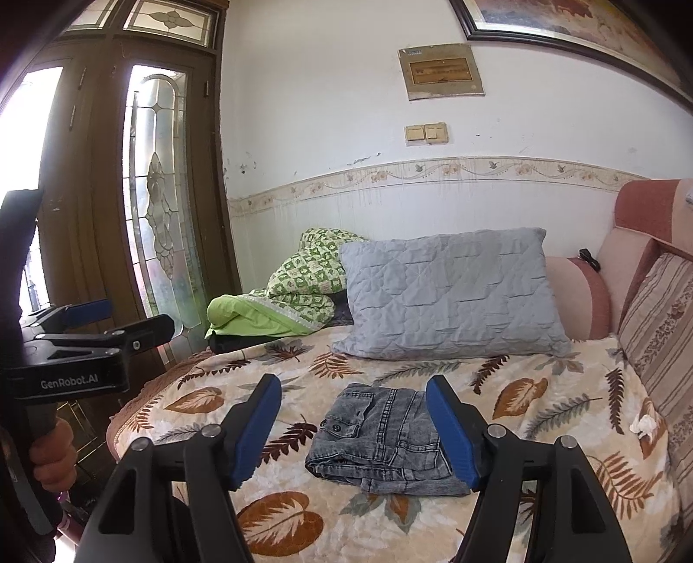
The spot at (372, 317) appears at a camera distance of 71.5 cm.
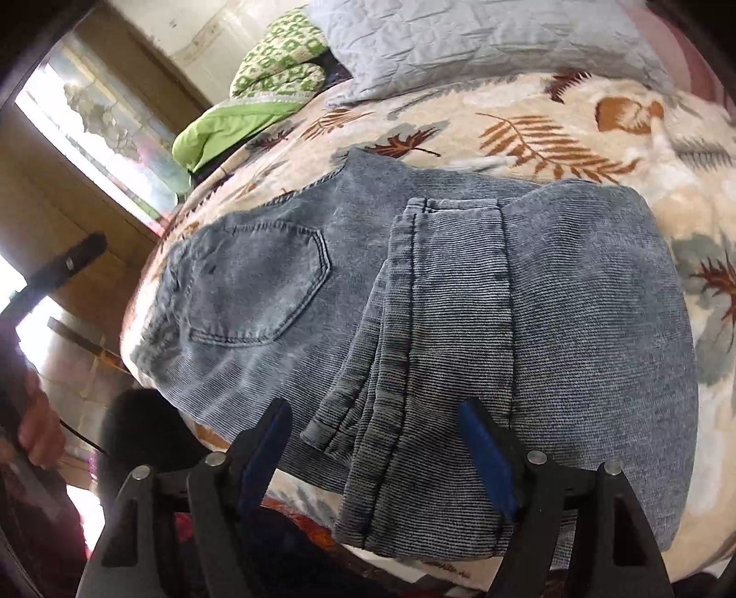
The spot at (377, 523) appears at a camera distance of 9.3 cm.
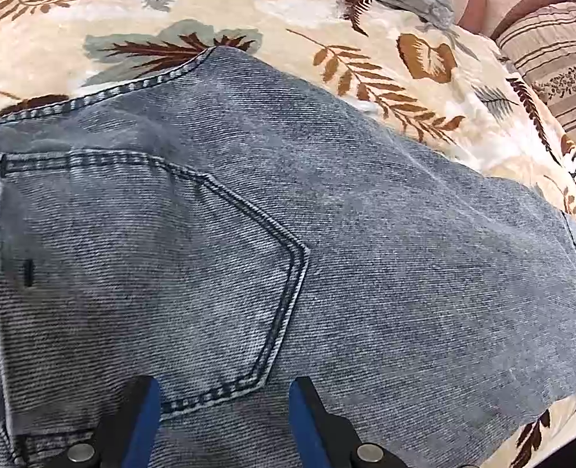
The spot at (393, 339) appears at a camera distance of 15.2 cm.
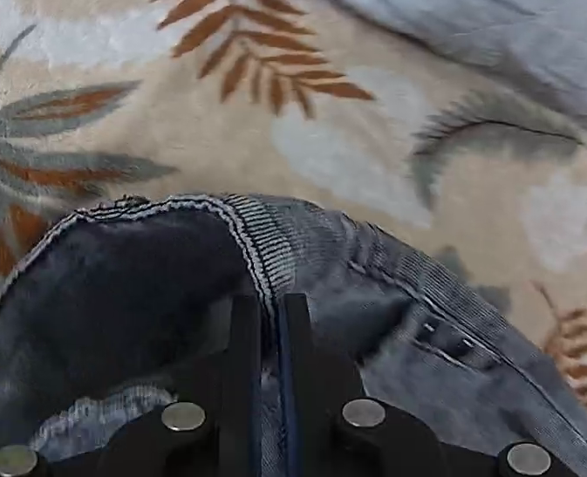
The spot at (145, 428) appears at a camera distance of 7.6 cm.
